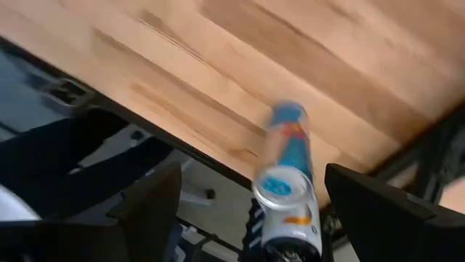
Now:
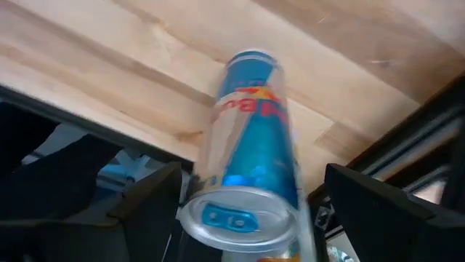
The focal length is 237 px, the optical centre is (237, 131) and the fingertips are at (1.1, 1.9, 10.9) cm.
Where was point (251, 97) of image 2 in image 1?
[289, 128]
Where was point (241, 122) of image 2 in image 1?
[284, 141]
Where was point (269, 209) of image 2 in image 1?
[298, 181]
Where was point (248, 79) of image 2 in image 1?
[288, 119]
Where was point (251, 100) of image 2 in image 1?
[289, 130]
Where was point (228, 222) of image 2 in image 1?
[276, 188]
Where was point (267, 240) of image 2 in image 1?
[294, 200]
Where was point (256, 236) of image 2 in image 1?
[289, 198]
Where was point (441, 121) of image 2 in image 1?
[409, 160]
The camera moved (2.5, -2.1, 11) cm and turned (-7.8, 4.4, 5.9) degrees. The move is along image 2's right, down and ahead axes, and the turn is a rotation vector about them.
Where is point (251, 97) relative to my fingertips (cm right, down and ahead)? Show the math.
In image 1: (289, 128)
Lens distortion: small, but the shift is too small to rely on once the turn is undone
Depth by eye ≈ 13.5 cm
Right of the camera = (x − centre x) × depth ÷ focal length = (251 − 237) × 13.5 ÷ 237 = 0.8 cm
Down from the camera = (y − centre y) × depth ÷ focal length = (97 − 131) × 13.5 ÷ 237 = -1.9 cm
From the fingertips = (right, down, depth) − fingertips = (0.8, -1.9, 13.5) − (1.1, 1.9, 10.9) = (-0.3, -3.8, 2.6) cm
Between the fingers? no
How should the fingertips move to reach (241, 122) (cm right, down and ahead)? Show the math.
In image 1: (284, 141)
Lens distortion: small, but the shift is too small to rely on once the turn is undone
Depth by eye ≈ 11.9 cm
Right of the camera = (x − centre x) × depth ÷ focal length = (241 − 237) × 11.9 ÷ 237 = 0.2 cm
Down from the camera = (y − centre y) × depth ÷ focal length = (122 − 131) × 11.9 ÷ 237 = -0.5 cm
From the fingertips = (right, down, depth) − fingertips = (0.2, -0.5, 11.9) − (1.1, 1.9, 10.9) = (-0.9, -2.4, 1.0) cm
Between the fingers? no
